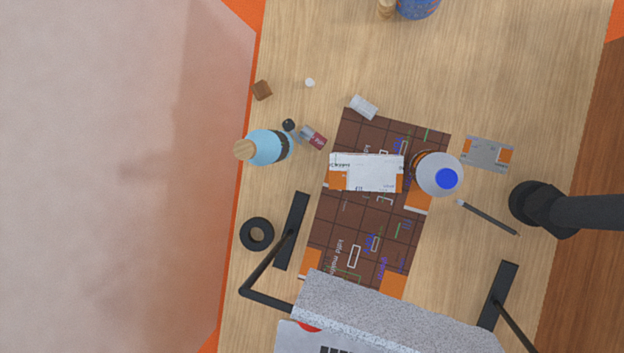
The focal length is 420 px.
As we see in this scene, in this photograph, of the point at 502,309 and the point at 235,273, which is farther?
the point at 235,273

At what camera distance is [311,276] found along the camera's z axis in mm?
590

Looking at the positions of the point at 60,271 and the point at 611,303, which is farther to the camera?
the point at 611,303

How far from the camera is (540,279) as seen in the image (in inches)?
30.39

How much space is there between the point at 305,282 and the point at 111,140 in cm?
49.8

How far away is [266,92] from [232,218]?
0.98 metres

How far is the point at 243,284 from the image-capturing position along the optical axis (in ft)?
1.67

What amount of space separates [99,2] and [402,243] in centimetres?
68.5

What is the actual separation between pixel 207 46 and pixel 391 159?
2.341 feet

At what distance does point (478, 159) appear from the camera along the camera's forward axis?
0.77 m

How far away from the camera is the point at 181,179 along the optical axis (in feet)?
3.78

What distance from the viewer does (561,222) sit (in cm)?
61.7

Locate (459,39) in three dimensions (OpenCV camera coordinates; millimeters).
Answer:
(264, -246, 750)

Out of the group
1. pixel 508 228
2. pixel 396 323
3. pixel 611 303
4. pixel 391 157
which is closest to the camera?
pixel 396 323

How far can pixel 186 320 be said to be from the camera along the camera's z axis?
1.38 m

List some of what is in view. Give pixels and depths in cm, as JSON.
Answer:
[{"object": "bottle", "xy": [436, 173], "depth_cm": 60.2}, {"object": "battery", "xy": [313, 137], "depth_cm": 77.6}, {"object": "key", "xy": [291, 128], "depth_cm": 80.3}]

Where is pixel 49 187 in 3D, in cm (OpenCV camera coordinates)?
(-41.8, 1.8, 66.7)

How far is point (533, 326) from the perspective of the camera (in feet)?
2.56
